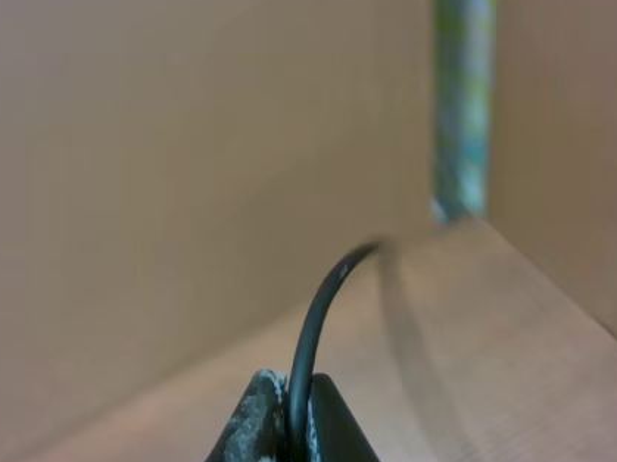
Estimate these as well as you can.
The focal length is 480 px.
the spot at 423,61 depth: 19.5 in
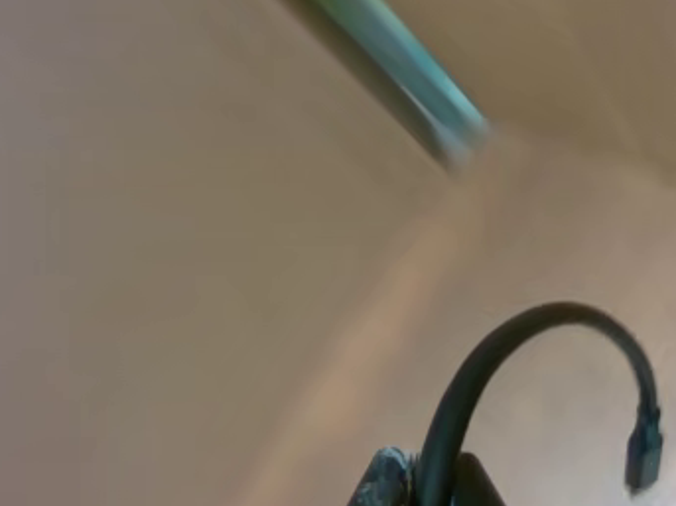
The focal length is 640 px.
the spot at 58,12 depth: 18.8 in
